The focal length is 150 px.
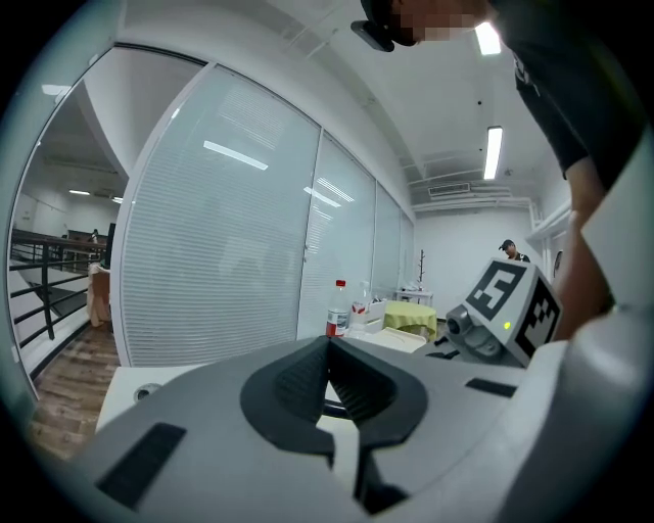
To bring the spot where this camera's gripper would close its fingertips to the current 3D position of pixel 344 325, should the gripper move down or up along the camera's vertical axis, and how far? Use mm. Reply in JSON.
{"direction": "down", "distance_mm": 163}

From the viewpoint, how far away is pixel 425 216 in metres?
3.494

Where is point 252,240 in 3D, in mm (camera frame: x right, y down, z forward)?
(-457, -128, 899)

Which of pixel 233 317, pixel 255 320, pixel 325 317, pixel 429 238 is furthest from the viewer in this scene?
pixel 429 238

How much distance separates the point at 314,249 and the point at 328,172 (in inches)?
30.42

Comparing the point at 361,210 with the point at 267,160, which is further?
the point at 361,210

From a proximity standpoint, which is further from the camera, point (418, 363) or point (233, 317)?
point (233, 317)

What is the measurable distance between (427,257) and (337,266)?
2.988 meters

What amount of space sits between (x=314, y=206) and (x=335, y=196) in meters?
0.320

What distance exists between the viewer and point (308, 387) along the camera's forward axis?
0.073 metres

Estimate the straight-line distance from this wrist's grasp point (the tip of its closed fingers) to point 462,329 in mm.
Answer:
122

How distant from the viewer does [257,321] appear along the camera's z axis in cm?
92.1

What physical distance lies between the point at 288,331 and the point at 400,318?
2.937 ft

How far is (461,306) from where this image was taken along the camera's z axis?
121 mm

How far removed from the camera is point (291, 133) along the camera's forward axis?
103.6cm

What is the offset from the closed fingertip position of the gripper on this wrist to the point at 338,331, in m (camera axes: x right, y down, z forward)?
(0.032, 0.179, 0.369)

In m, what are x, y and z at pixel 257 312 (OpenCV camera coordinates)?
(-0.451, 0.332, 0.923)

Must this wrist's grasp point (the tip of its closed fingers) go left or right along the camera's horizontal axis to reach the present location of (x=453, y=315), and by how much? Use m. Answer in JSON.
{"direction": "right", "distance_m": 0.115}

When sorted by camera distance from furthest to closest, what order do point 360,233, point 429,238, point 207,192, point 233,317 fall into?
point 429,238, point 360,233, point 233,317, point 207,192

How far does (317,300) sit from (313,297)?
0.187ft

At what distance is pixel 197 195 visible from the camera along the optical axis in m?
0.647

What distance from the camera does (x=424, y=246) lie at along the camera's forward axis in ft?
11.192

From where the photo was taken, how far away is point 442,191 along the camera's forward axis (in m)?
2.708

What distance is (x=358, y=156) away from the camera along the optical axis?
166.2 cm

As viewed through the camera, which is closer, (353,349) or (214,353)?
(353,349)

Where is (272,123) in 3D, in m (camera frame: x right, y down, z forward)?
(-0.413, -1.054, 0.904)

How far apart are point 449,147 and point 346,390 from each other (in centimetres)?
363.3
